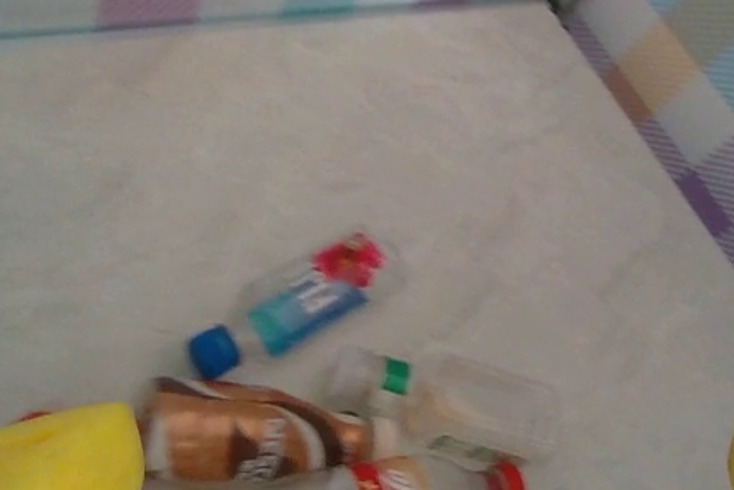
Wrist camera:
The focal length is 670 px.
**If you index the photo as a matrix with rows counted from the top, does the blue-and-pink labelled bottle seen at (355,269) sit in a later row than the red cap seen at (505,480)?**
no

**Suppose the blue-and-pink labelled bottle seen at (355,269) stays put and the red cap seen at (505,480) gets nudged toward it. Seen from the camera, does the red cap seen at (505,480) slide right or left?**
left

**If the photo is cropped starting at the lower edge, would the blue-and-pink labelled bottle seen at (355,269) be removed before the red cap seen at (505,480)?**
no

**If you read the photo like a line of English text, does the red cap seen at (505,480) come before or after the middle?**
after

